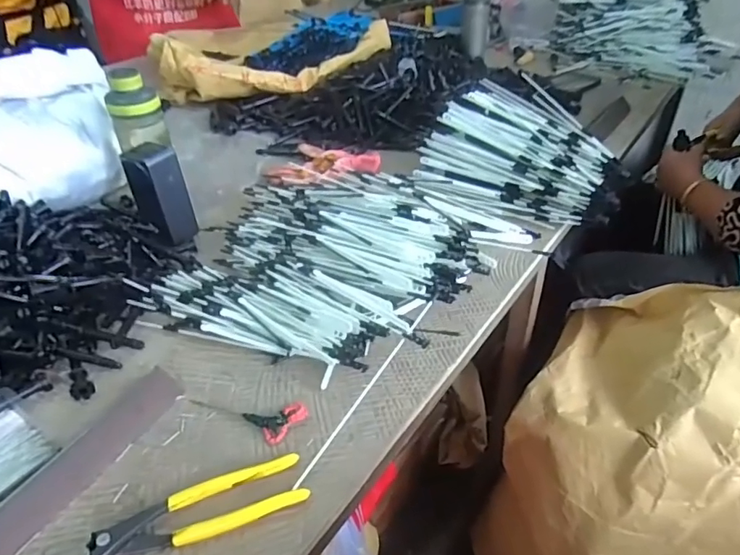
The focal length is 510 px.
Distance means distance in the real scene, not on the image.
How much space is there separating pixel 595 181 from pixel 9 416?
0.743 meters

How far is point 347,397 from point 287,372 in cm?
7.4

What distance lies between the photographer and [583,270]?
3.363 feet

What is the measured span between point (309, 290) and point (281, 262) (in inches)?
2.59

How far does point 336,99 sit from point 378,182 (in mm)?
342

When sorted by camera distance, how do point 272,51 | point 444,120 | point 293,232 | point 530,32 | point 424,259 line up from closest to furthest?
point 424,259 < point 293,232 < point 444,120 < point 272,51 < point 530,32

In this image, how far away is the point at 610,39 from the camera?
1.439 metres

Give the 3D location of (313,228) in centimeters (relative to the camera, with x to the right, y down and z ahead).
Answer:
(-6.9, -5.9, 64.8)

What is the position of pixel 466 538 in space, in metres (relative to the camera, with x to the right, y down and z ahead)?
(0.220, 0.596, 1.128)

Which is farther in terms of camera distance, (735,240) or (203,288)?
(735,240)

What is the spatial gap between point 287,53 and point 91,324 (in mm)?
845

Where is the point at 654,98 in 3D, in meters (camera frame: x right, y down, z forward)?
(0.672, -0.421, 1.203)

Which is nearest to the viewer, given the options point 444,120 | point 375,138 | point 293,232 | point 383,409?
point 383,409

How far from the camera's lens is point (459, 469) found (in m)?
1.175

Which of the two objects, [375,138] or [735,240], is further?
[375,138]

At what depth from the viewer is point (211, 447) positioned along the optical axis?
1.552 feet

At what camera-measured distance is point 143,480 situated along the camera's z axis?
445mm

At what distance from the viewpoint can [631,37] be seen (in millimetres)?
1433

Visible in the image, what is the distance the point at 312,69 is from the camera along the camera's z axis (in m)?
1.187

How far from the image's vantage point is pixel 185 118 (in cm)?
114.7

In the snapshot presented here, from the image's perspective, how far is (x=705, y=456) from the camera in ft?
2.043

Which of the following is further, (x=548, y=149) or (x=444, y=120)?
(x=444, y=120)

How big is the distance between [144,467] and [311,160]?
0.600 m
